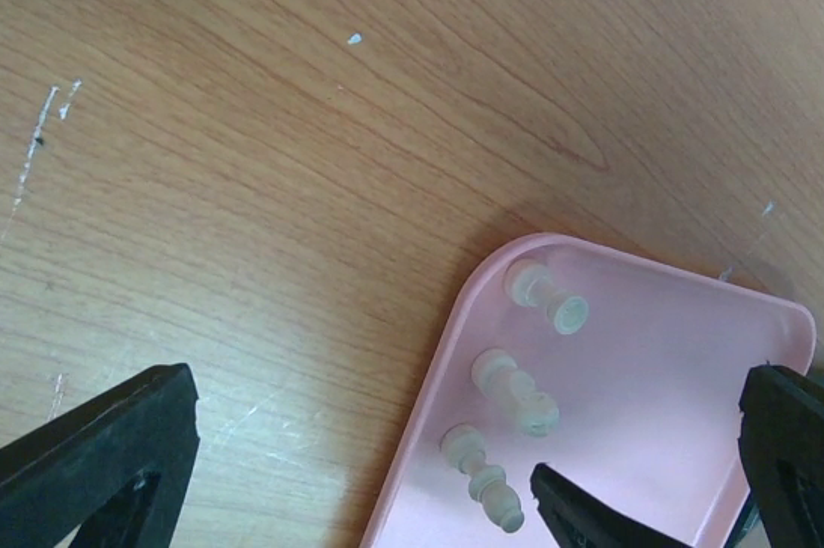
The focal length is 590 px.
(1) Is the pink tray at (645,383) leftward or rightward of the gripper?
a: right
b: left
Solution: a
(2) tcp to the pink tray along the approach axis, how far
a: 5.4 in
b: 3.5 in
c: 1.5 in
d: 2.3 in
Solution: a
